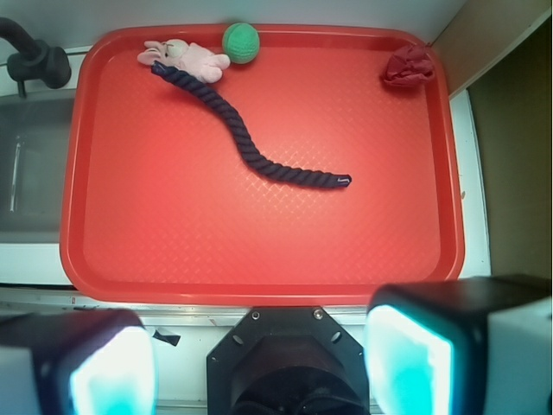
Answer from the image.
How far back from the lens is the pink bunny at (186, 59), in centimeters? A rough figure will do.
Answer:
29cm
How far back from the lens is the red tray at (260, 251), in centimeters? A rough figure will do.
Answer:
30cm
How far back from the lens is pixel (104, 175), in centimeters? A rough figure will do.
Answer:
30cm
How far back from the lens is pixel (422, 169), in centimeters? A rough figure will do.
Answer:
31cm
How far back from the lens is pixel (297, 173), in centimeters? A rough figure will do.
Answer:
30cm
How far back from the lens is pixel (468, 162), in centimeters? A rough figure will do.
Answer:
32cm
